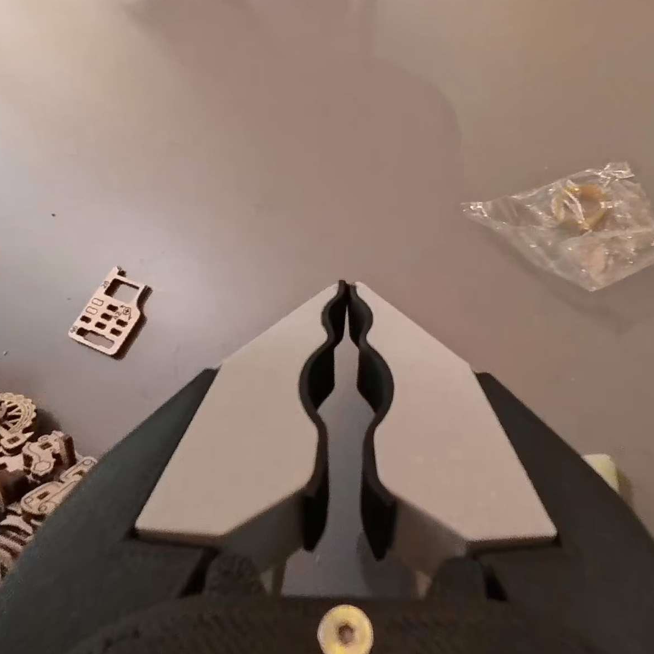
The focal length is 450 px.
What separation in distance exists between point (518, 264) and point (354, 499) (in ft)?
0.35

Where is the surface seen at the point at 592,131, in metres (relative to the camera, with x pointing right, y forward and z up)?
(0.116, 0.188, 0.085)

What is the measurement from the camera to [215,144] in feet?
0.78

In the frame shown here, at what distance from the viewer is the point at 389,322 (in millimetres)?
110

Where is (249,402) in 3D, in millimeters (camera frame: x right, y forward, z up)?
(-15, 88, -14)

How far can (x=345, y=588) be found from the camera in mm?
141

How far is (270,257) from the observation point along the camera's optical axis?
200 millimetres

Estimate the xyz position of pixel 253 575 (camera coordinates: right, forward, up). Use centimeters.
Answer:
(-0.9, 5.9, -3.2)

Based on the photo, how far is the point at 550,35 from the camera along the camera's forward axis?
0.710ft

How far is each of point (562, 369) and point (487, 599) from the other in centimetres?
11.5

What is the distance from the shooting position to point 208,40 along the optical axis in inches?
10.90

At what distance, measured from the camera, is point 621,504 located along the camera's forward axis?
66mm

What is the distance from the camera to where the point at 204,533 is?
6.5cm

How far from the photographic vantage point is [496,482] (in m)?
0.07
